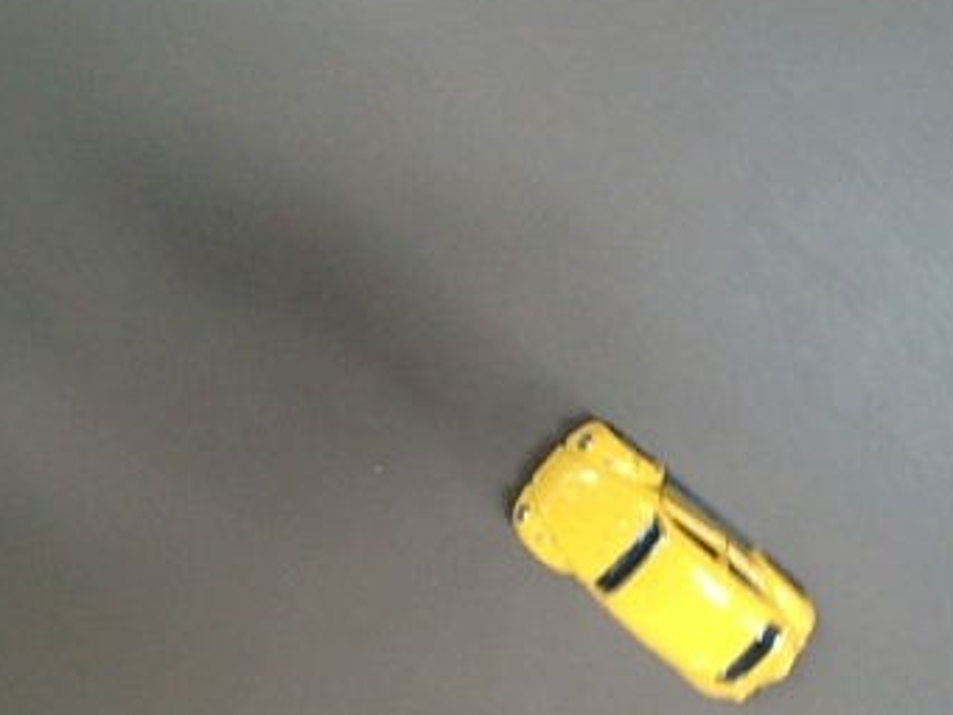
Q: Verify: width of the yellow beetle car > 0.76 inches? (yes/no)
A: yes
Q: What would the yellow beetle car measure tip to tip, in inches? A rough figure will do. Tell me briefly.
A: 4 inches or so.
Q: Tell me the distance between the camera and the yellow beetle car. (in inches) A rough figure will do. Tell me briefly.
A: 13 inches, roughly.
